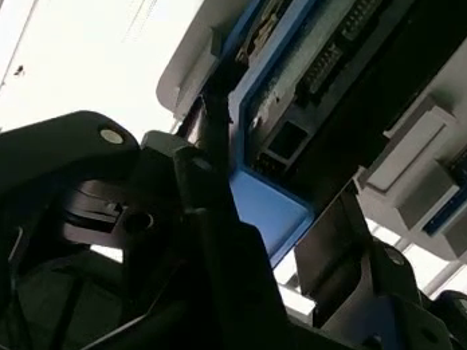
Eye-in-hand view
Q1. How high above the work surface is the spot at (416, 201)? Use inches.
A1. Its height is 0.7 in.

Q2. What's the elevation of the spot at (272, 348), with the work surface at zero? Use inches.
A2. Its height is 8.3 in.

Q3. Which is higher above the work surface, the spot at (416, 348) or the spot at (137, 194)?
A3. The spot at (416, 348) is higher.

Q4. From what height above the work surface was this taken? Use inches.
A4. The camera is at 10.3 in.

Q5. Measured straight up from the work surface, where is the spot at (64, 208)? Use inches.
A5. It's 7.0 in up.

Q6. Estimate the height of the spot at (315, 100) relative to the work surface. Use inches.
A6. It's 6.2 in up.

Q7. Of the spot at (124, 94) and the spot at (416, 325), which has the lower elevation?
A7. The spot at (124, 94) is lower.

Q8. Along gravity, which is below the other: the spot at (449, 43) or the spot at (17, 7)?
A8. The spot at (17, 7) is lower.

